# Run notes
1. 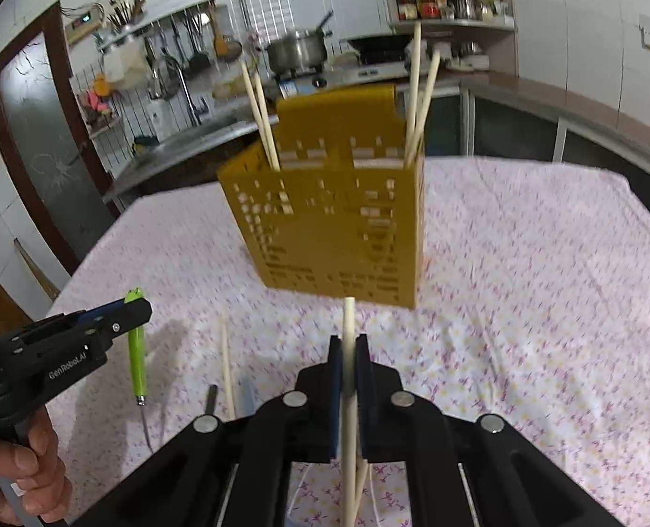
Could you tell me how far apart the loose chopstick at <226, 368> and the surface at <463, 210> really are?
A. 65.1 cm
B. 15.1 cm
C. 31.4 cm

C. 31.4 cm

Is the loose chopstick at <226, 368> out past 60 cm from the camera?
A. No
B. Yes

A. No

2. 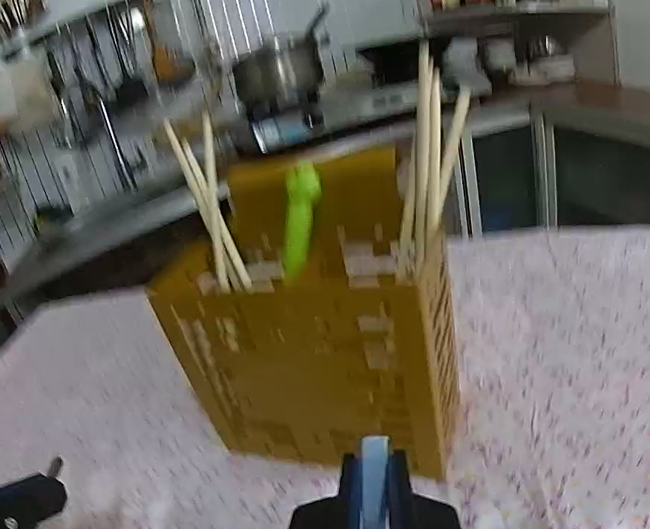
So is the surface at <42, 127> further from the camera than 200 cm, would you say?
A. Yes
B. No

B. No

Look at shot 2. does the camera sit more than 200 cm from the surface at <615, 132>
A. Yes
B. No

B. No

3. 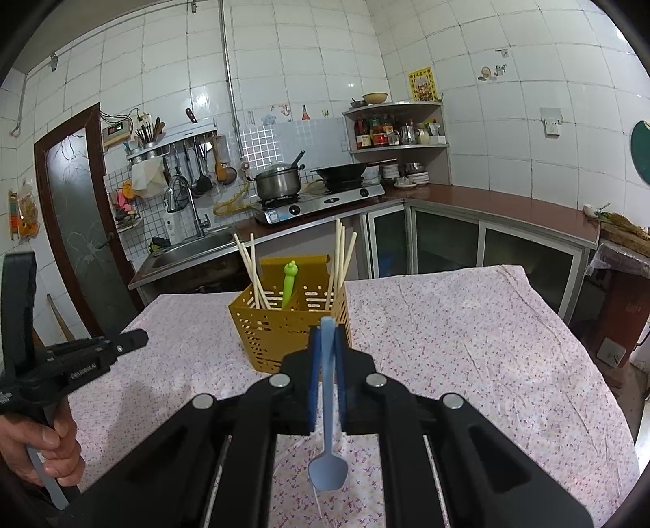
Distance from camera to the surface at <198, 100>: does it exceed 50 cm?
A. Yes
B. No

A. Yes

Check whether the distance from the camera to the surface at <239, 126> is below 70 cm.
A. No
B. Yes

A. No

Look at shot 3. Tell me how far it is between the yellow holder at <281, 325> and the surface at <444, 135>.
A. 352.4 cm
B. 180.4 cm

B. 180.4 cm

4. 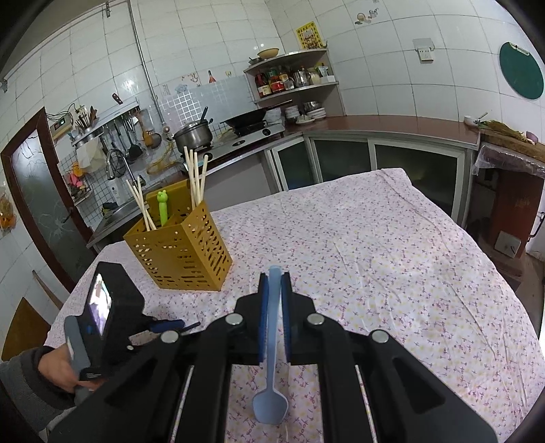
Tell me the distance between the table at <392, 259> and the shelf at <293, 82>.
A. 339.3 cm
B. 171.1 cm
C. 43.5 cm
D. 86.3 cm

B. 171.1 cm

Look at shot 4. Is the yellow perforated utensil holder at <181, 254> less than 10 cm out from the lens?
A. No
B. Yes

A. No

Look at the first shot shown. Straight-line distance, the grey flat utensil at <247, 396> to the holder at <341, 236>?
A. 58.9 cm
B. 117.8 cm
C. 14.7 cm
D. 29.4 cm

C. 14.7 cm

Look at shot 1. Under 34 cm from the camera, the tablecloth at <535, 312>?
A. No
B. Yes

B. Yes

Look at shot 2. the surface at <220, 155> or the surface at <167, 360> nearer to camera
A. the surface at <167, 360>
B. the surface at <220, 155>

A. the surface at <167, 360>

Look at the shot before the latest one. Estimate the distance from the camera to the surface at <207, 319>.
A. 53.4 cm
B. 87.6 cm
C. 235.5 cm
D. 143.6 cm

A. 53.4 cm

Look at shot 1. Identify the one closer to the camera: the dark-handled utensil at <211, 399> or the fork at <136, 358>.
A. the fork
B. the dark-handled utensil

A. the fork

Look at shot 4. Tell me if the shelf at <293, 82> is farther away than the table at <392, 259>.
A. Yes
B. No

A. Yes

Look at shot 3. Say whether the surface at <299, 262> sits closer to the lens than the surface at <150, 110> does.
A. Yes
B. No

A. Yes

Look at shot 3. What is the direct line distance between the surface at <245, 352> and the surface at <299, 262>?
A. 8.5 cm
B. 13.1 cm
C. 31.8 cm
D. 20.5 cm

D. 20.5 cm

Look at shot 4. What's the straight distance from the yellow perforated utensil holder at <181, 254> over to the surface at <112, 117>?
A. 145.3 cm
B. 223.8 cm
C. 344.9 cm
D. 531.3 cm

A. 145.3 cm

